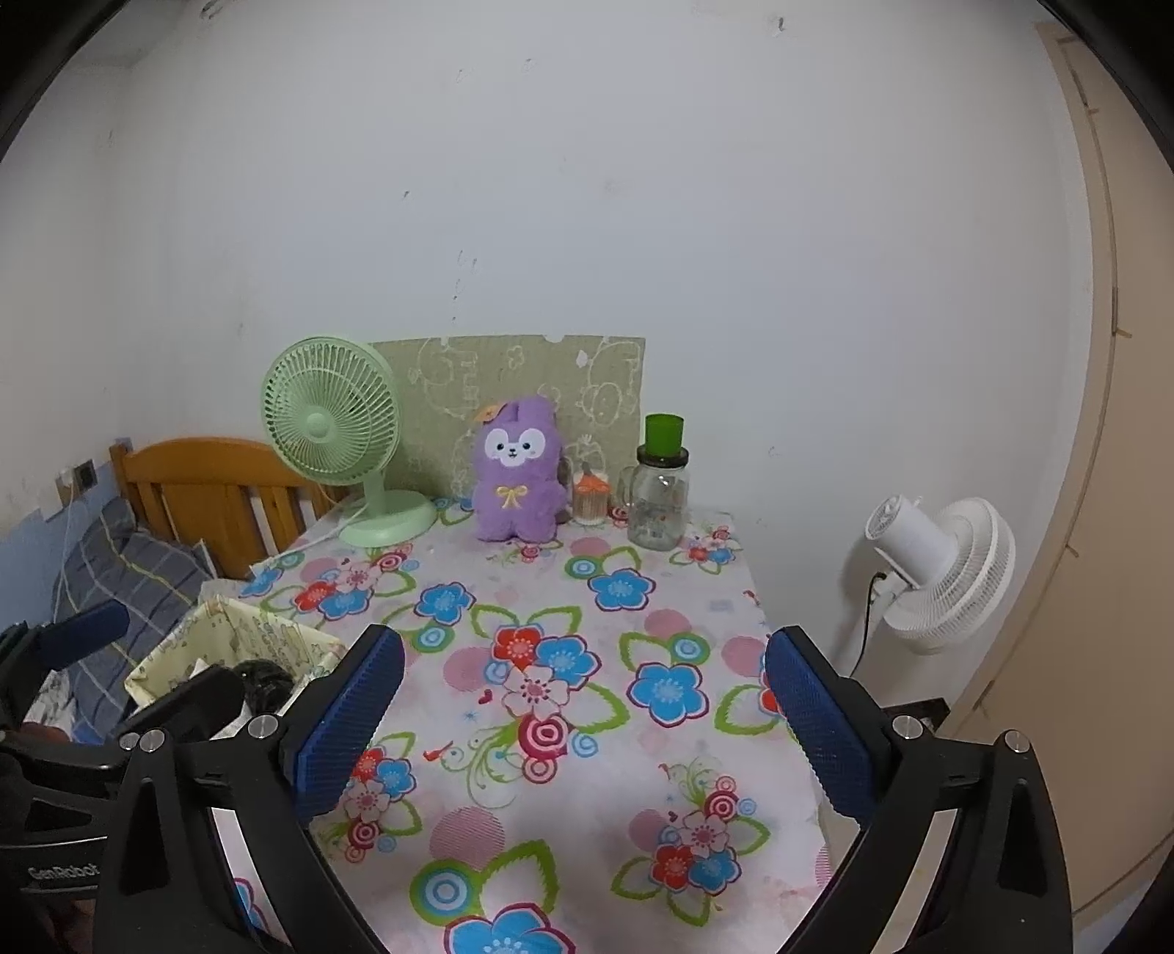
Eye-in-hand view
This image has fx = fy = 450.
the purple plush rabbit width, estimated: 12.5 cm
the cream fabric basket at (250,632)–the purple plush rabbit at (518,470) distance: 41.8 cm
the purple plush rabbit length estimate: 22.0 cm
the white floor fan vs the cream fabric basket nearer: The cream fabric basket
